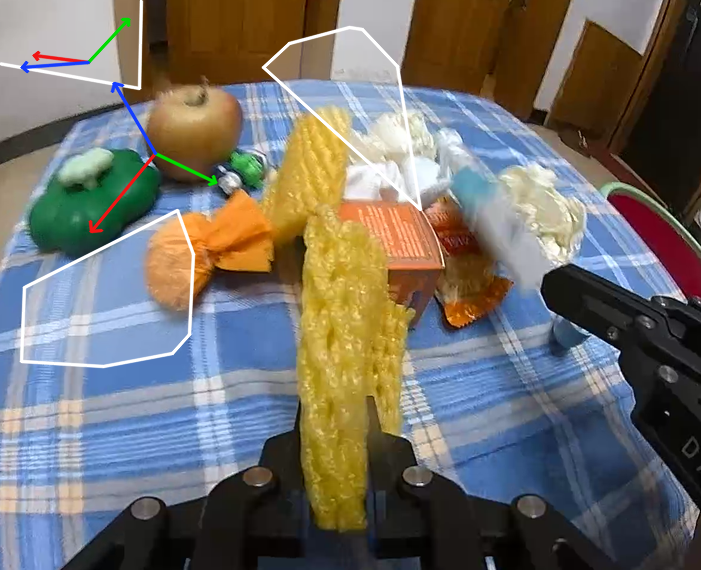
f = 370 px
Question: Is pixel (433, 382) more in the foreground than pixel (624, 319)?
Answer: no

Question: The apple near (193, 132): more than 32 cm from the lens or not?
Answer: no

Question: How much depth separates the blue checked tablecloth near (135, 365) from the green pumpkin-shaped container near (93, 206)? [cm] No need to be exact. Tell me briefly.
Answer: By about 3 cm.

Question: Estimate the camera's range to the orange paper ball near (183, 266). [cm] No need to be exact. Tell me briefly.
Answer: About 16 cm.

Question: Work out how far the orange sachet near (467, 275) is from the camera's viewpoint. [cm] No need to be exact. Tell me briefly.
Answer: Roughly 18 cm.

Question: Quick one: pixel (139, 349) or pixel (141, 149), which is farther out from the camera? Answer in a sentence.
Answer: Pixel (141, 149), it's more distant.

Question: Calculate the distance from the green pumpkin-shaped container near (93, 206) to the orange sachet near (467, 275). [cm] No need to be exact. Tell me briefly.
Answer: roughly 21 cm

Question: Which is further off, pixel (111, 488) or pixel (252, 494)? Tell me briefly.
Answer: Probably pixel (111, 488).

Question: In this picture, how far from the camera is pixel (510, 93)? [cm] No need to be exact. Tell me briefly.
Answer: Roughly 205 cm from the viewpoint.

